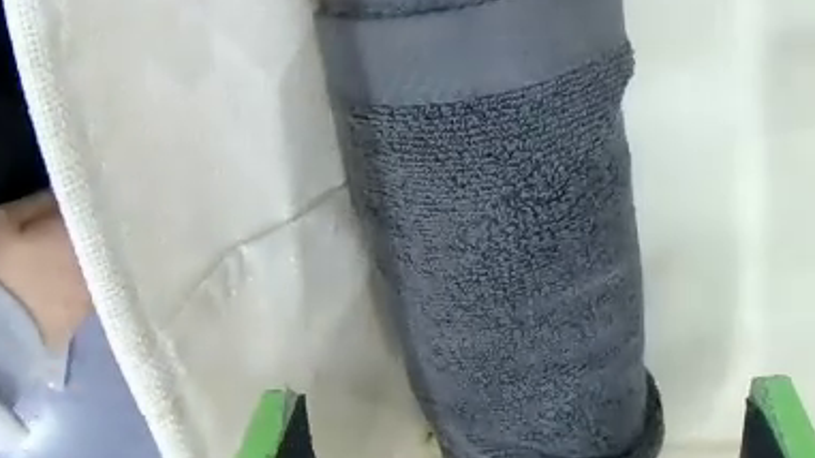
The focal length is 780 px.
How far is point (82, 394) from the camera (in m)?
1.742
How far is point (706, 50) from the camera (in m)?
0.236
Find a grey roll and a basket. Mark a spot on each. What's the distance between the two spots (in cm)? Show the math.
Grey roll: at (497, 283), depth ≈ 20.0 cm
Basket: at (152, 88), depth ≈ 16.2 cm
Offset in the image plane ≈ 9.1 cm
Depth offset = 20.0 - 16.2 = 3.8 cm
Distance = √(offset in the image plane² + depth offset²) = √(9.1² + 3.8²) = 9.9 cm
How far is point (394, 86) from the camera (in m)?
0.183
